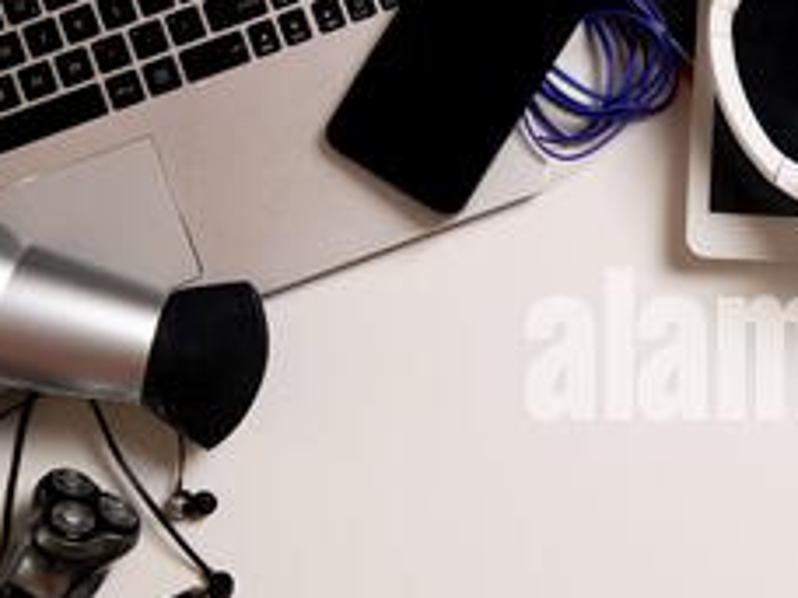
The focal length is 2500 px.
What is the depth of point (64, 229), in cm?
115.8
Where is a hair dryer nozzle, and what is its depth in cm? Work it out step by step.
Pixel: (208, 361)
Edges: (187, 435), (232, 285)
Size in the image = sqrt((232 - 187)^2 + (435 - 285)^2) = 157 px
Real size ≈ 7.1 cm
Distance from the camera = focal length * real size / size in the image = 2500 * 7.1 / 157 = 113.1 cm
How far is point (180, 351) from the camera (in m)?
1.123
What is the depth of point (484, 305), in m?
1.180
